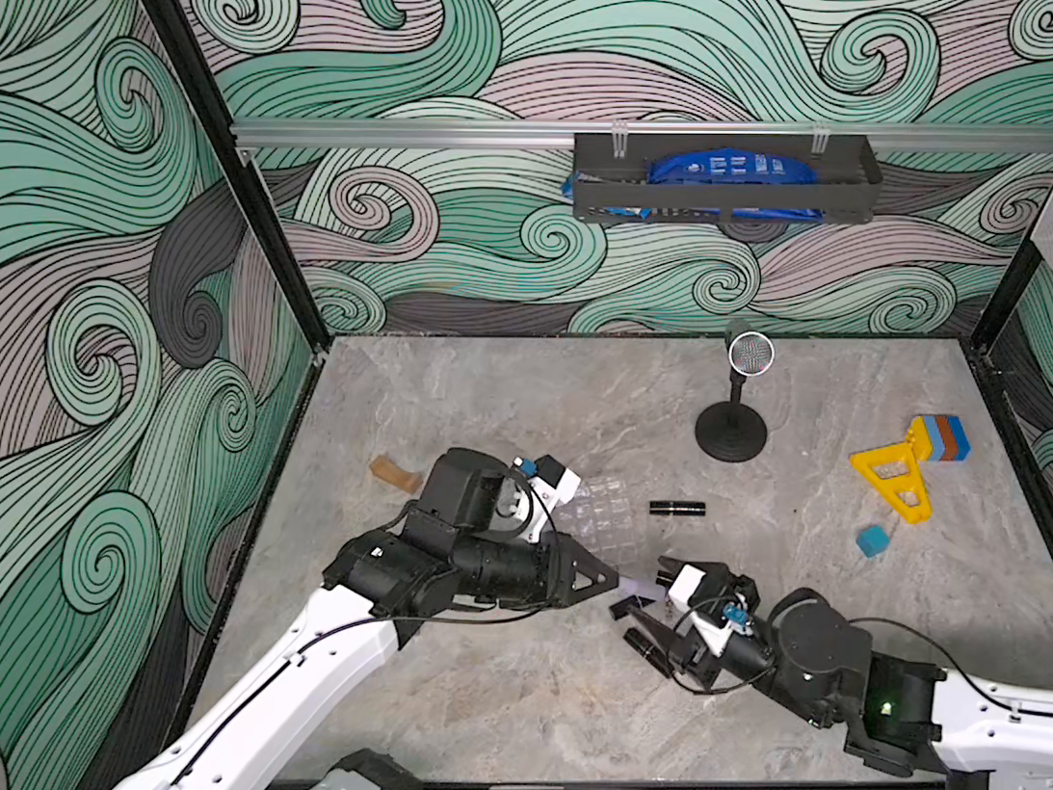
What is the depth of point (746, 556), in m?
0.96
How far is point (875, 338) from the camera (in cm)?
126.4
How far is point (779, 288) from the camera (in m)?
1.21
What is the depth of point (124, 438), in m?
0.79
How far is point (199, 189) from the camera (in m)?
0.94
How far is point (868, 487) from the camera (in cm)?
104.1
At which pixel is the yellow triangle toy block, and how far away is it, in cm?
(896, 470), 106.5 cm
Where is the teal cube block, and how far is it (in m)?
(873, 541), 0.972 m
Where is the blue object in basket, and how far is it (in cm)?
(699, 168), 94.5 cm
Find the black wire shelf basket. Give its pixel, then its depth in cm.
(627, 178), 95.9 cm
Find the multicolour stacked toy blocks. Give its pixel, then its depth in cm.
(947, 438), 107.0 cm
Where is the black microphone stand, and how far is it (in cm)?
(731, 431), 109.2 cm
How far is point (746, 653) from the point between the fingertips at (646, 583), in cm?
12.6
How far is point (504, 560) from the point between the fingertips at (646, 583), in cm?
15.4
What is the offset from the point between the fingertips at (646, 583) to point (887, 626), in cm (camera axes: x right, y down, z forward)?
20.0, 0.7, -11.0
